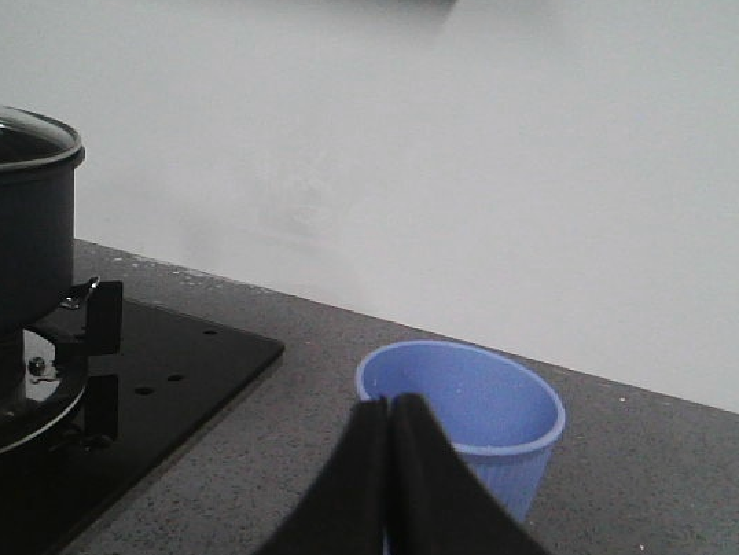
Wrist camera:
how far pixel 602,245 from pixel 418,333
(in metres)
Answer: 0.162 m
Say which is nearer to the lens: pixel 622,476 or pixel 0,223.
Answer: Pixel 0,223
If I'm looking through this camera, how far away is pixel 602,245 (metres)?
Answer: 0.496 m
Checking: how far is pixel 11,491 from my camera right now (metres)?
Answer: 0.321 m
Find the distance between pixel 124,462 and pixel 11,491. (in metres)
Answer: 0.050 m
Which object has the greater depth, pixel 418,333 or pixel 55,278?
Answer: Pixel 418,333
How far does pixel 622,476 sit from pixel 0,223 (metres)?
Answer: 0.366 m
What's the range from the camera to pixel 124,462 (metres)?
Answer: 0.350 m
